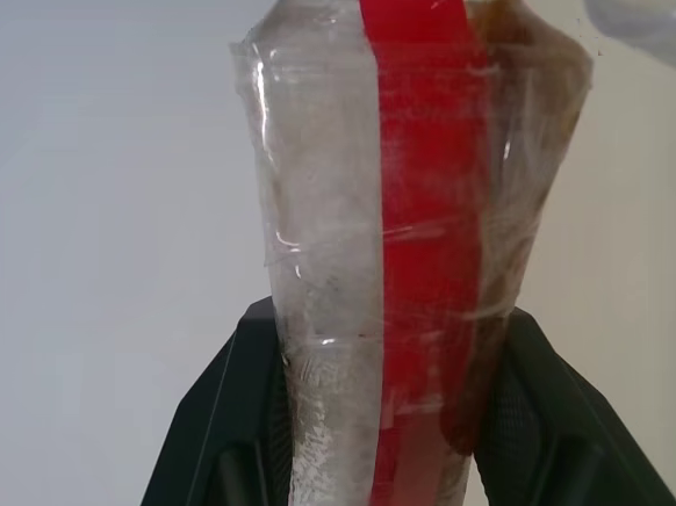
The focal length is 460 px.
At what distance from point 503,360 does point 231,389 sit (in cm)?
3.9

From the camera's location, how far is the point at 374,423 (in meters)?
0.069

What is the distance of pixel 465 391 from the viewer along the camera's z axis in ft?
0.224

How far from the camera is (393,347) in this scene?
64 millimetres

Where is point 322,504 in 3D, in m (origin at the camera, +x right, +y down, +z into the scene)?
(-0.003, 0.045, 0.080)

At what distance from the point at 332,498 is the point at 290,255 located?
45mm

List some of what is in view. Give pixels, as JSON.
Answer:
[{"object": "red label strip", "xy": [419, 273]}]

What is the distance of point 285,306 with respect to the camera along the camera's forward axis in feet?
0.224

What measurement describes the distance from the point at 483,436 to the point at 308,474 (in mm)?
30

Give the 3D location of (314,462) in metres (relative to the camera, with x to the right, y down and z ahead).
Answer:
(-0.004, 0.036, 0.077)

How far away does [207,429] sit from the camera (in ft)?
0.199

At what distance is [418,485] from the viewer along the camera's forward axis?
75 millimetres

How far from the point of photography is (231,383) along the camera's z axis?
0.064 metres

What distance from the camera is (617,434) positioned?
0.063 metres
